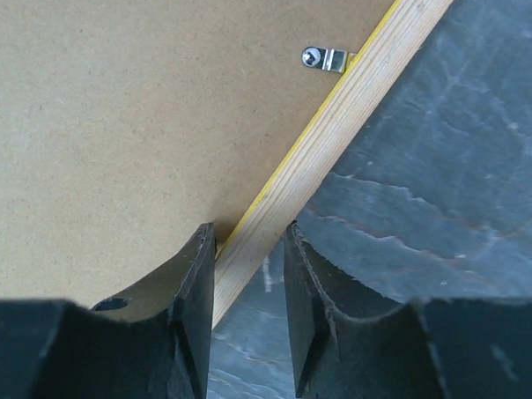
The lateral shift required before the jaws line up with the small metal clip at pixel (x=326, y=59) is 0.028 m right.
